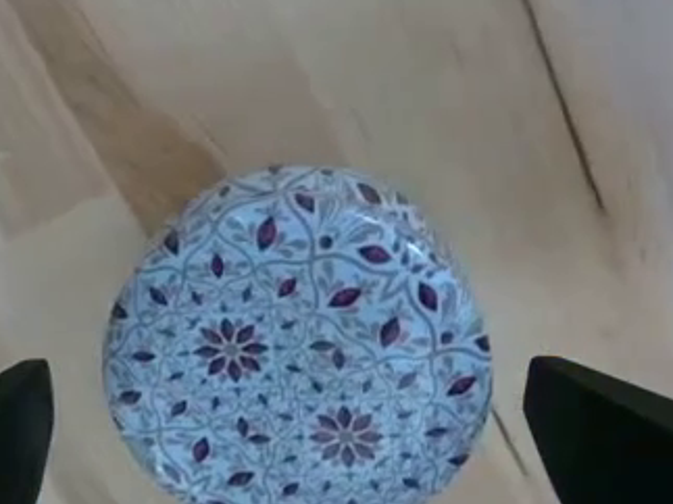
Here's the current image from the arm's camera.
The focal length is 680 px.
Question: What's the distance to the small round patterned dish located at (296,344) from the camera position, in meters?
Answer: Depth: 0.098 meters.

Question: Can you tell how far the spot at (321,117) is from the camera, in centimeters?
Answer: It's roughly 13.0 centimeters from the lens.

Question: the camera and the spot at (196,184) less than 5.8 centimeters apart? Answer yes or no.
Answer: No.

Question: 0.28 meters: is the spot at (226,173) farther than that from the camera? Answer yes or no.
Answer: No.

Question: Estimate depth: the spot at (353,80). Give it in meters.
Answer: I'd estimate 0.128 meters.

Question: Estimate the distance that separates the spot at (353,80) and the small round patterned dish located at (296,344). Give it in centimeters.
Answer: approx 5.5 centimeters

